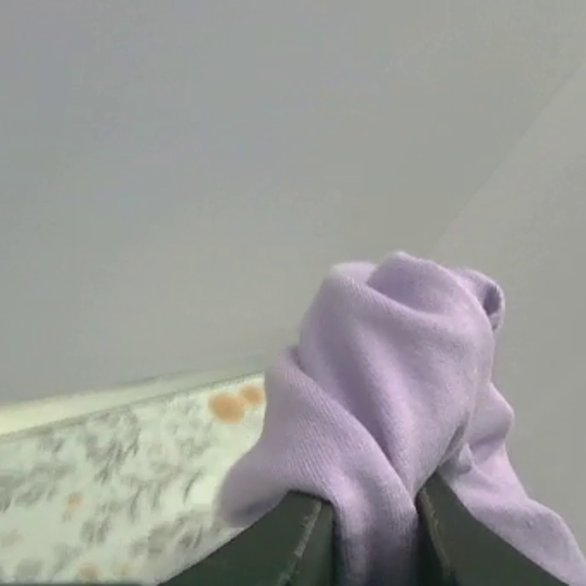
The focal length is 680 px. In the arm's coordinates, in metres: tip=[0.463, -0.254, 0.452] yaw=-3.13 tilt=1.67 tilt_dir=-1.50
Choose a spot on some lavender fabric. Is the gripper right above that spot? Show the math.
Lavender fabric: pixel (385, 401)
Where the gripper would land: (375, 471)
Error right in the picture ≈ -0.013 m
Error up in the picture ≈ -0.008 m, ignoring height (the point only appears above the landing spot because of the viewpoint)
Picture right, in the arm's axes = (cos(yaw), sin(yaw)) = (cos(-3.13), sin(-3.13)) = (-1.000, -0.012)
Picture up, in the arm's axes = (-sin(yaw), cos(yaw)) = (0.012, -1.000)
Move = error right × picture right + error up × picture up = -0.013 × (-1.000, -0.012) + (-0.008) × (0.012, -1.000) = (0.013, 0.008) m
New position = tip + move = (0.463, -0.254) + (0.013, 0.008) = (0.476, -0.246) m
Distance to move = √(0.013² + 0.008²) = 0.015 m
Lined up (within 0.02 m)? 0.015 < 0.02, so yes
